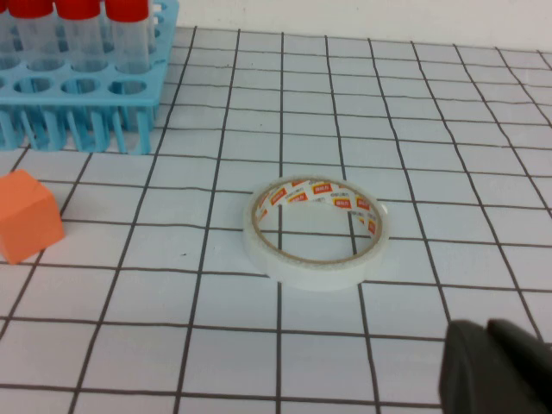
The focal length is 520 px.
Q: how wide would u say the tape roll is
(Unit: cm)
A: ~9.8 centimetres.
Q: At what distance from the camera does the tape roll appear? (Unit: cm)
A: ~32.4 centimetres.
